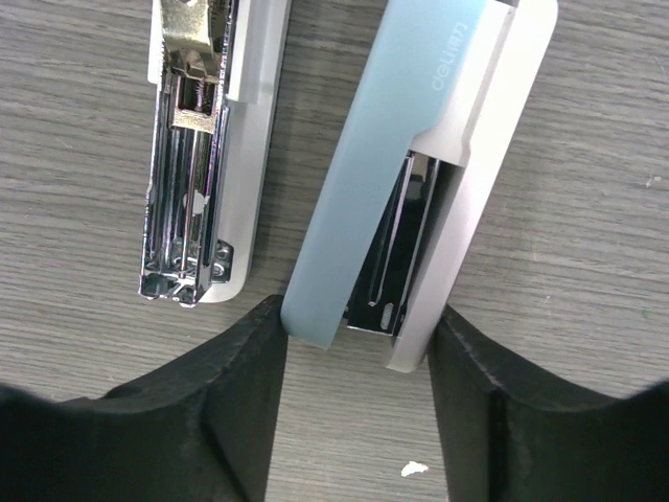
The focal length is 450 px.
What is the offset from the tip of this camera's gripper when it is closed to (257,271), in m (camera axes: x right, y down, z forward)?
(-0.032, -0.013, 0.000)

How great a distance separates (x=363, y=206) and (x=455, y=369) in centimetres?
4.3

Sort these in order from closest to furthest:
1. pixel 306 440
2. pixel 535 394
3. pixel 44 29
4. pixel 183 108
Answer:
pixel 535 394, pixel 183 108, pixel 44 29, pixel 306 440

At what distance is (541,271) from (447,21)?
0.085 metres

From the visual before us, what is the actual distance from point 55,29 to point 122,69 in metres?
0.020

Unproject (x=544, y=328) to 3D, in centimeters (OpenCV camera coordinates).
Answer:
(7.1, 2.6, 14.8)

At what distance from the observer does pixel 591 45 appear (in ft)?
0.397

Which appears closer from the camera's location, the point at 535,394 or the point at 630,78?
the point at 535,394

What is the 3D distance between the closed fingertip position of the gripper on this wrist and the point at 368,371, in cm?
2.5

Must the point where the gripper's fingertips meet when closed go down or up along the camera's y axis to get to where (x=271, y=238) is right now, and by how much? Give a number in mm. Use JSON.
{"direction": "up", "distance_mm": 24}

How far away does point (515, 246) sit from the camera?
14.0 cm

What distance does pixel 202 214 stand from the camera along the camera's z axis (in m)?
0.118

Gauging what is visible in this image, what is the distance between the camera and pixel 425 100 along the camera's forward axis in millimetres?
100

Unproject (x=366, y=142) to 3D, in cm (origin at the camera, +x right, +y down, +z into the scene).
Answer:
(0.8, -2.5, 10.4)

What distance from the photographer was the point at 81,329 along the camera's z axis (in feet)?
0.526

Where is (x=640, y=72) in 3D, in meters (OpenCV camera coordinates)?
(0.087, -0.051, 0.122)

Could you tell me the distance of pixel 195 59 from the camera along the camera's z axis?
10.2cm

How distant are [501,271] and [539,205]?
0.024m

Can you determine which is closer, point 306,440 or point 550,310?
point 550,310

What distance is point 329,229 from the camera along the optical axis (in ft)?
0.366

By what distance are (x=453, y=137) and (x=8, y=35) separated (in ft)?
0.416

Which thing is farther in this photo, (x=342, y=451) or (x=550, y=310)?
(x=342, y=451)

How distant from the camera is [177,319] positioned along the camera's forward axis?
0.514 ft

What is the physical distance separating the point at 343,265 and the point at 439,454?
97 mm

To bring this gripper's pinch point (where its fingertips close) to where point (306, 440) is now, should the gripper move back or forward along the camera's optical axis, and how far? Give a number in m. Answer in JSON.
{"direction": "forward", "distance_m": 0.020}

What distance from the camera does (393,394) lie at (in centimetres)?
16.0

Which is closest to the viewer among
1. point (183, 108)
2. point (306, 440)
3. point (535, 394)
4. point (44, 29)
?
point (535, 394)
